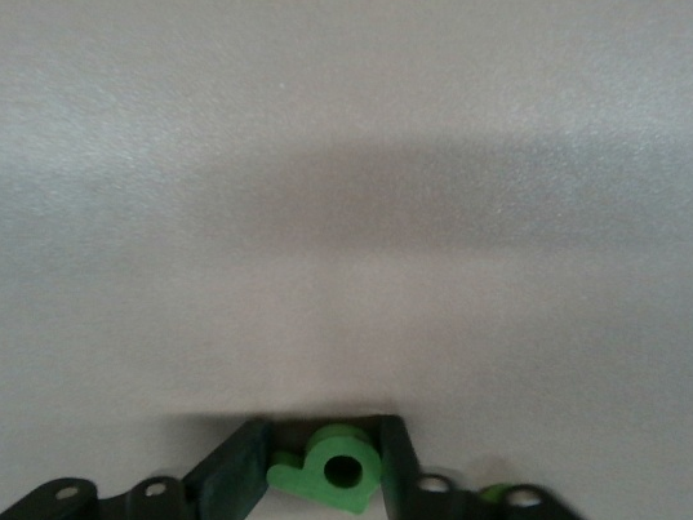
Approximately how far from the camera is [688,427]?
153 millimetres

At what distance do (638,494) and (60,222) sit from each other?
0.20 metres

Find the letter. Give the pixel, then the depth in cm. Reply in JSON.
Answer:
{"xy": [331, 469], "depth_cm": 14.9}

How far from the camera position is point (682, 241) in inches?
5.68

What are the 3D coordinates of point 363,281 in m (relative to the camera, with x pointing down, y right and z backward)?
(0.006, 0.005, -0.144)

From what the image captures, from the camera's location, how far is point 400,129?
0.453 ft

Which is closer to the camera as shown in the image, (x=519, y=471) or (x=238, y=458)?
(x=238, y=458)

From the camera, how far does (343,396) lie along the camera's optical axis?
15.0cm

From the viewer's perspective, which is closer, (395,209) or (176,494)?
(176,494)

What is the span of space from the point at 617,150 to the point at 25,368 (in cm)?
18.3

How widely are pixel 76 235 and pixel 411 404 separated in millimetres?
109

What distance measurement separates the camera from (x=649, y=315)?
0.484 feet

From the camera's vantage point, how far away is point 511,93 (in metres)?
0.14

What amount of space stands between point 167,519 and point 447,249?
9.6 cm

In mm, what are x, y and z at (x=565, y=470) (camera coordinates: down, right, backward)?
(67, 70, -155)

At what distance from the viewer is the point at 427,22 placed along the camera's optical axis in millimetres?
134

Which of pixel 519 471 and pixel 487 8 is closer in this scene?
pixel 487 8

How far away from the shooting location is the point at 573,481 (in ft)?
0.51
